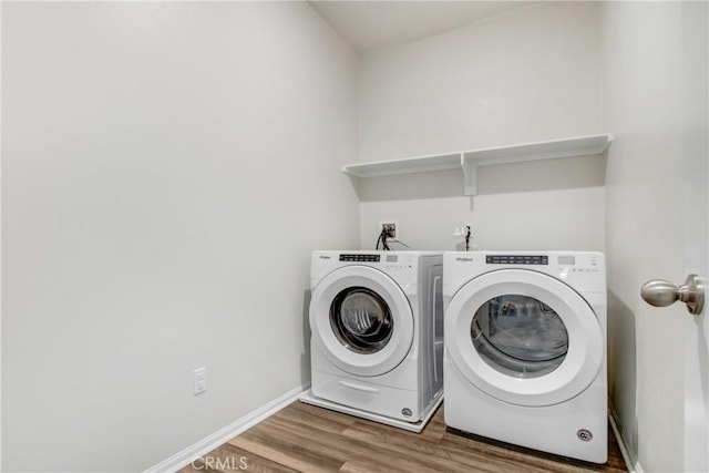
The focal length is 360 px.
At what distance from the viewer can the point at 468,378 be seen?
155cm

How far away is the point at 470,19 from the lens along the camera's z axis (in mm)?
2367

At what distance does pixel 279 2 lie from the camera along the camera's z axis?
6.49ft

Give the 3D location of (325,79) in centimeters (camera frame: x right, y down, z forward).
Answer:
(-19, -103, 238)

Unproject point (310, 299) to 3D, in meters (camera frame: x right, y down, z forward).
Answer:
(-0.25, 0.36, 2.08)

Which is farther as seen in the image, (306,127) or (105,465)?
(306,127)

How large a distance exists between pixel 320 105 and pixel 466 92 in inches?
38.3

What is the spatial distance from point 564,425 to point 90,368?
1689 millimetres

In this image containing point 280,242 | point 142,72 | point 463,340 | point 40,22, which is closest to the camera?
point 40,22

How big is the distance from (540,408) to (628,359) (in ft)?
1.50

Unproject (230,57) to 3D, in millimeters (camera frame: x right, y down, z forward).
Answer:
(-570, -828, 1683)

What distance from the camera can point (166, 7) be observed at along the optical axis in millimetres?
1396

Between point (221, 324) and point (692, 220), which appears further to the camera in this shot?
point (221, 324)

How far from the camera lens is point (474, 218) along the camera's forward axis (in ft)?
7.80

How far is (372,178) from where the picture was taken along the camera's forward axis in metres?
2.73

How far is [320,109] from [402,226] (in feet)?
3.18

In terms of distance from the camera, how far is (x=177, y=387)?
1417mm

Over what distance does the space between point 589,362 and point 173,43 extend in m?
1.99

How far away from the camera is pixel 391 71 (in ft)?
8.78

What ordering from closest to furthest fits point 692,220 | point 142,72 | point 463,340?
point 692,220 → point 142,72 → point 463,340

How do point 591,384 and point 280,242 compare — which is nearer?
point 591,384

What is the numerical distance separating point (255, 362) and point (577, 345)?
1392 millimetres

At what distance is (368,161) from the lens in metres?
2.74
